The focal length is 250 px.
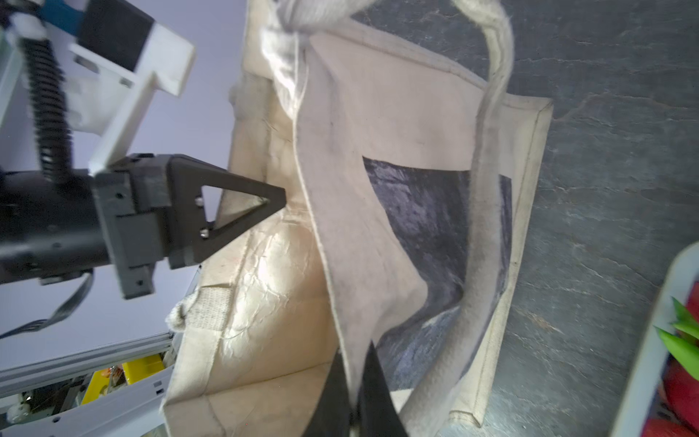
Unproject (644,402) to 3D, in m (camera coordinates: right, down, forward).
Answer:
(0.233, 0.144, 0.196)

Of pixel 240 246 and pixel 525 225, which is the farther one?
pixel 525 225

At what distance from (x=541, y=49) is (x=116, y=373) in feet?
3.699

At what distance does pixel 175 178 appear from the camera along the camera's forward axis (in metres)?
0.144

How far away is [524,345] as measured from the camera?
32.0 centimetres

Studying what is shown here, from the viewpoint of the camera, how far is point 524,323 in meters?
0.323

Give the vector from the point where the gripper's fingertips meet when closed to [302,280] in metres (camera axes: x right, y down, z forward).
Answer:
(-0.049, 0.015, 0.149)

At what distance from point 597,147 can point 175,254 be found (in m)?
0.466

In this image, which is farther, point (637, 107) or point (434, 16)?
point (434, 16)

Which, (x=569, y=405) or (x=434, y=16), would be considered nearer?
(x=569, y=405)

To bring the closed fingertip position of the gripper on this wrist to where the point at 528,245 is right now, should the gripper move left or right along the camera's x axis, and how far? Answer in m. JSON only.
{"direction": "right", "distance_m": 0.240}

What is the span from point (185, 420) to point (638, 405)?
35.7 cm

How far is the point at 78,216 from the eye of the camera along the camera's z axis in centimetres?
13.0

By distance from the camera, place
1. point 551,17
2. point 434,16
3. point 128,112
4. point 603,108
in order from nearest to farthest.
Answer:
point 128,112, point 603,108, point 551,17, point 434,16

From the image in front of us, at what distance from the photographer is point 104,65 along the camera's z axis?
0.129m

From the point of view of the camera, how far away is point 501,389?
32.4cm

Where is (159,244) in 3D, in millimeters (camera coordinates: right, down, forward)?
(-106, 17, 134)

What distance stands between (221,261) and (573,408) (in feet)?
1.383

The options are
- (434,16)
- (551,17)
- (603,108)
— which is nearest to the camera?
(603,108)

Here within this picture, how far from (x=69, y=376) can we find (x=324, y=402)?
2.650 feet

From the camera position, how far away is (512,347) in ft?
1.067

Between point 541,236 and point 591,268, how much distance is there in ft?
0.198

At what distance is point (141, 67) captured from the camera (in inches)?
5.30

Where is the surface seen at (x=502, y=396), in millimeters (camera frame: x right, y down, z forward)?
(197, 229, 323)

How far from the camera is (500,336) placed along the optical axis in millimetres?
333

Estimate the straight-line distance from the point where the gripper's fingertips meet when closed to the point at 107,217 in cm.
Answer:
13.2

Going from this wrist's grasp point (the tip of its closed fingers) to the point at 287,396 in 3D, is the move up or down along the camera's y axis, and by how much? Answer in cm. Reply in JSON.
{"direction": "down", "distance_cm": 11.0}
